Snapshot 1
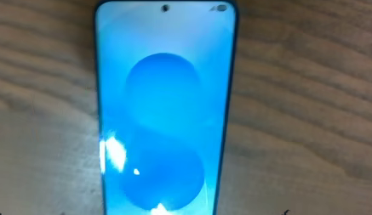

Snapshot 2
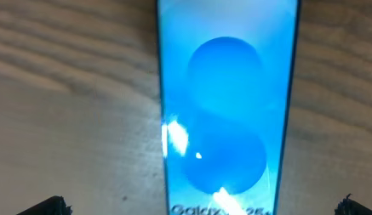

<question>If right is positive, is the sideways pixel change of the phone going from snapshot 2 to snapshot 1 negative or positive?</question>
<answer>negative</answer>
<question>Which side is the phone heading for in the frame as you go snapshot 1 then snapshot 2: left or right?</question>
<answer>right</answer>
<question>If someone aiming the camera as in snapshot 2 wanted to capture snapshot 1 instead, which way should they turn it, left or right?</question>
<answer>right</answer>
